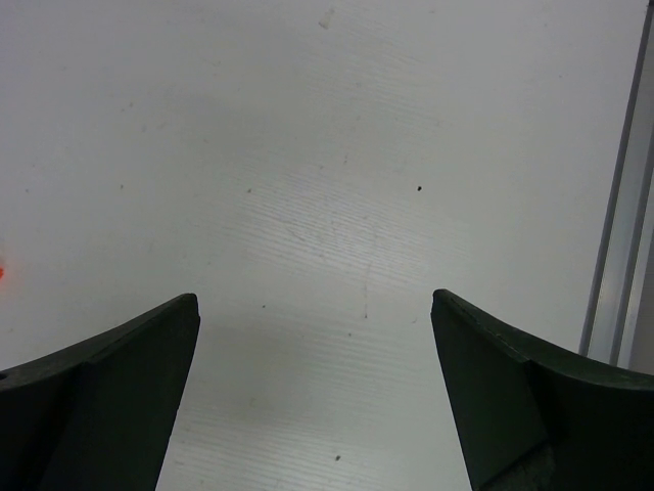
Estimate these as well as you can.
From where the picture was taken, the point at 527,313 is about 31.7 cm away.
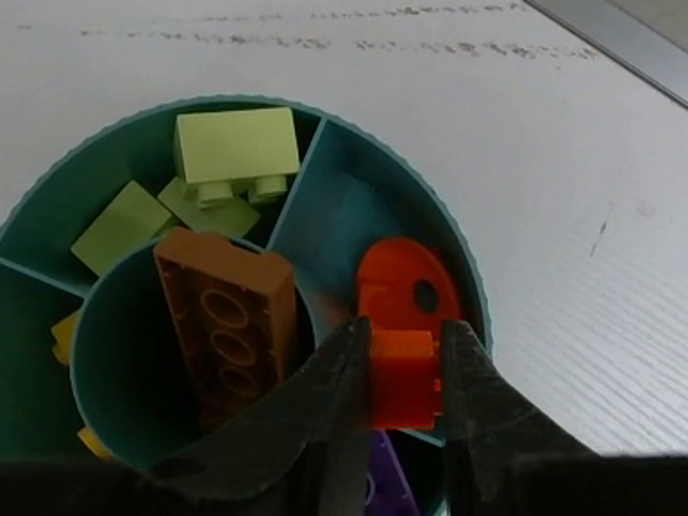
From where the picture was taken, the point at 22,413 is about 22.7 cm away.
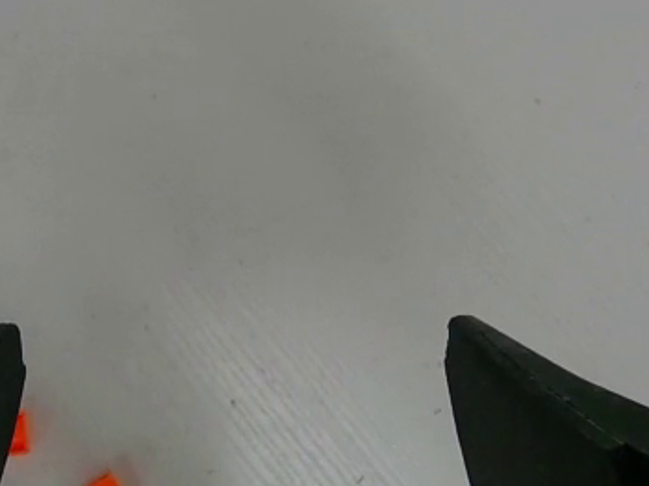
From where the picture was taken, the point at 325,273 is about 31.3 cm away.
